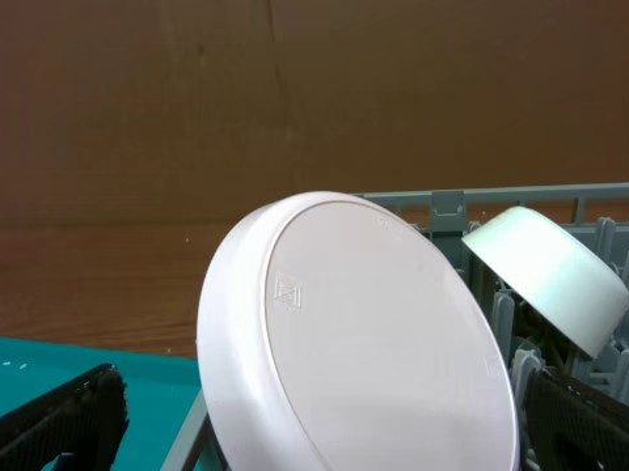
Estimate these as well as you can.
Prompt: Can you measure point (291, 378) to the bowl seen at (553, 274)? (Unit: mm) Just the number.
Response: 193

Prompt: I want to know how far the bowl seen at (553, 274) is from the camera. (Unit: mm) Just the number.
Response: 253

Prompt: the depth at point (159, 448)? (Unit: mm) Just the number.
Response: 300

Prompt: depth from camera for point (66, 370)
(Unit: mm) Just the number.
Response: 385

